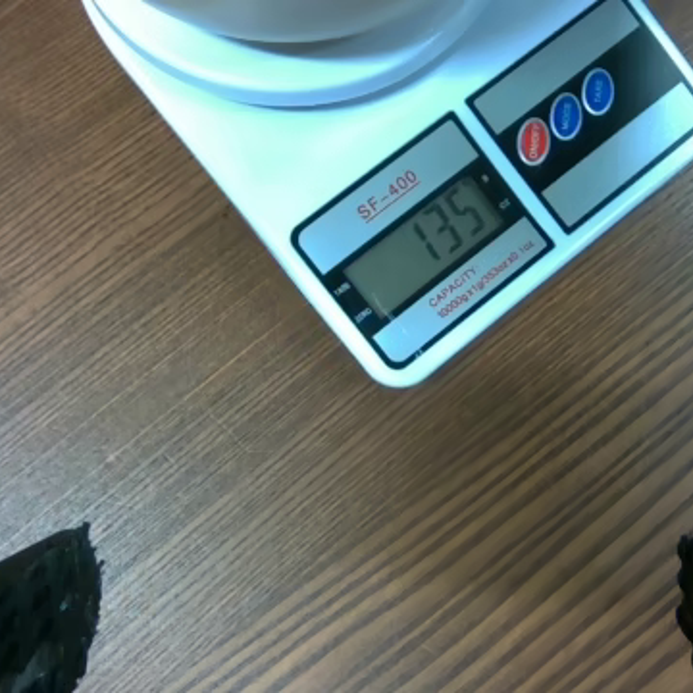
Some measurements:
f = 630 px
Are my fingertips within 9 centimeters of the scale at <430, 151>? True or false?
False

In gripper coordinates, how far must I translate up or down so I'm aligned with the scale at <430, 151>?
4.1 centimeters up

